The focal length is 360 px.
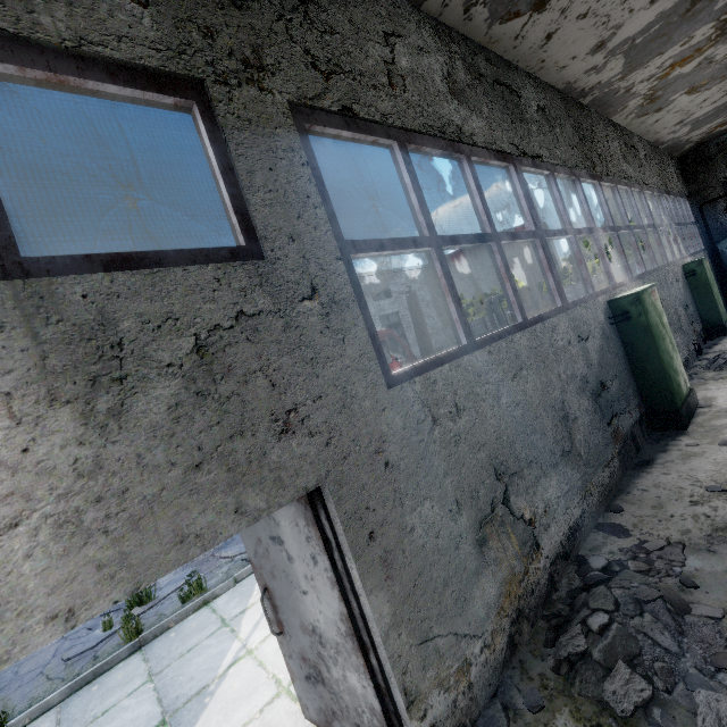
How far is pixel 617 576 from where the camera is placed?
360 cm

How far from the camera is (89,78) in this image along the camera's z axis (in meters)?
2.12

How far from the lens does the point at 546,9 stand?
5371 millimetres

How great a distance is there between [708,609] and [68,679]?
803 centimetres

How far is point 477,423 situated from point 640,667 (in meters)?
2.07

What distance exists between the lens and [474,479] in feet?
11.0

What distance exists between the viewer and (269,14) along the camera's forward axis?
3037 millimetres

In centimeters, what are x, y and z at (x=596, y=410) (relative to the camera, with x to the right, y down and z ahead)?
(341, 69, 531)

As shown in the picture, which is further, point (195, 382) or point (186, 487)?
point (195, 382)

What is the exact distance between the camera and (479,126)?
16.3 ft

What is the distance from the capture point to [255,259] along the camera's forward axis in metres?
2.52

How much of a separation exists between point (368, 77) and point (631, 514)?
19.2 ft

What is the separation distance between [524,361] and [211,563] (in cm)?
755

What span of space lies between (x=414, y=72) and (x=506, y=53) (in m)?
3.02

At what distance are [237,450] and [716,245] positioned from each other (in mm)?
22291

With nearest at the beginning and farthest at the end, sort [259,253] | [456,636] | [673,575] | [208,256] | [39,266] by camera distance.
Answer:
[39,266], [208,256], [259,253], [456,636], [673,575]

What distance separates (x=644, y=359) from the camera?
6367 millimetres

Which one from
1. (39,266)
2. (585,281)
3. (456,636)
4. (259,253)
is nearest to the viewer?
(39,266)

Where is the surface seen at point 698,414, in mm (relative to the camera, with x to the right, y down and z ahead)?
(6068, 917, 6594)

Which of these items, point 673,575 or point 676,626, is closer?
point 676,626

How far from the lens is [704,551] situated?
360cm

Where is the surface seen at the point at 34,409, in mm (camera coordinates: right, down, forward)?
(-1485, 208, 1642)

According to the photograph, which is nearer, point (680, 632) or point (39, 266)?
point (39, 266)
